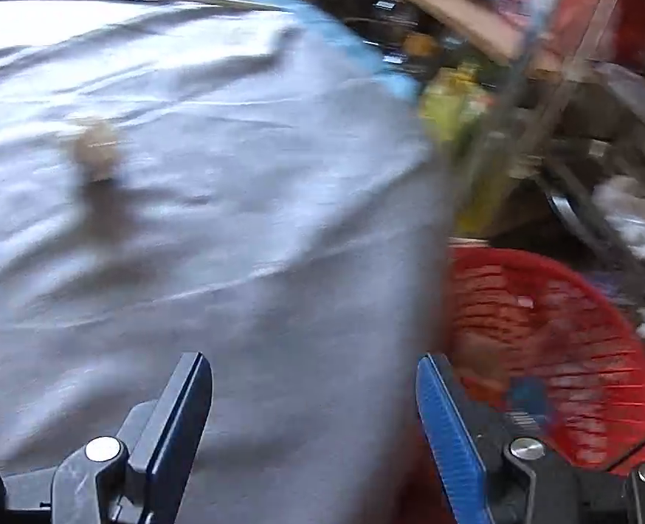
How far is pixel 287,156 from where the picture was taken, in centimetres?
That's 30.1 cm.

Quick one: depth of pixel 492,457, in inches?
It's roughly 2.9 in from the lens.

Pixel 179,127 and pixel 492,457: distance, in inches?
Approximately 11.6 in.

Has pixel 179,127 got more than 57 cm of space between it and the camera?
nope

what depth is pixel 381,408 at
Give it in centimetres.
Estimated at 20.1 cm.

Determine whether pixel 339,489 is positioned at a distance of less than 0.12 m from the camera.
nope

